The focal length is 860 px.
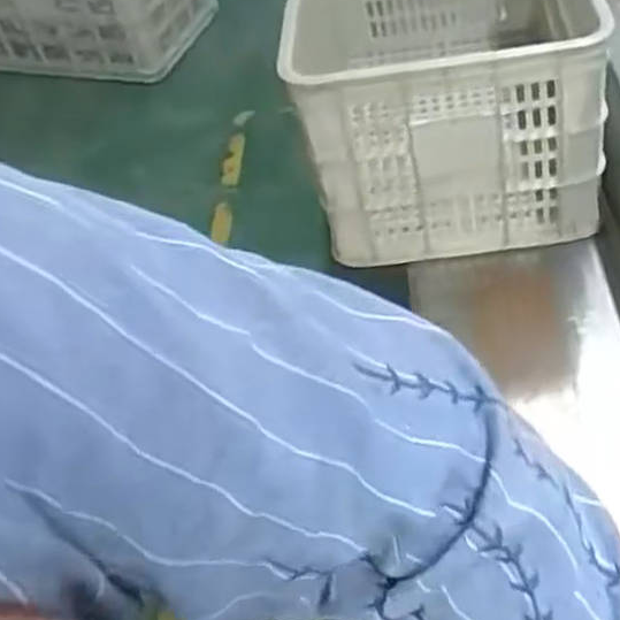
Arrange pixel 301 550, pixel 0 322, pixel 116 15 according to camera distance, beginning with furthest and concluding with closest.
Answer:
pixel 116 15, pixel 301 550, pixel 0 322

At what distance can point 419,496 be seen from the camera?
29.9cm

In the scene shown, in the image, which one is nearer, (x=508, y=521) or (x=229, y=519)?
(x=229, y=519)

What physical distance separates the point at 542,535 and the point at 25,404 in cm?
19.5

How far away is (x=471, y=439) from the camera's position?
1.045ft

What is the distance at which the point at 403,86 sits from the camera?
0.883 metres

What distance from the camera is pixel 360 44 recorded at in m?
1.454

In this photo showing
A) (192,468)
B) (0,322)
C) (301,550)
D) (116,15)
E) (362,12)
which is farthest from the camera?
(116,15)

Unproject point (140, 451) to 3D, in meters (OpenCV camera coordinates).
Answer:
(-0.042, 0.035, 0.233)

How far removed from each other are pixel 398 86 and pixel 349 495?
0.672 metres

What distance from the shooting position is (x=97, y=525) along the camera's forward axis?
0.236 meters

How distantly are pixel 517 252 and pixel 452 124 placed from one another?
0.210 meters

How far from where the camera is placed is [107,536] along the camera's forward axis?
241 millimetres

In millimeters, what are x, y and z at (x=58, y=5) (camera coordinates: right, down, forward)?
(-743, -926, 2658)

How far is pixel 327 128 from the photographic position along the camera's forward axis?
93.3 centimetres

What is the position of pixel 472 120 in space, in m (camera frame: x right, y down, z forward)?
(0.178, -0.208, 0.909)

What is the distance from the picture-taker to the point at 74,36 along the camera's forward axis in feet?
8.829

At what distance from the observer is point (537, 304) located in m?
1.005

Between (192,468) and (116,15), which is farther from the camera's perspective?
(116,15)

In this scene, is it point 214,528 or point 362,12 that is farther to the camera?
point 362,12

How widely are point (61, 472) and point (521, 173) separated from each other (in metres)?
0.838

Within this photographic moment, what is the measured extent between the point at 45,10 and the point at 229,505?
271.4cm

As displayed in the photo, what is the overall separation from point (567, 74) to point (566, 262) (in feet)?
0.836
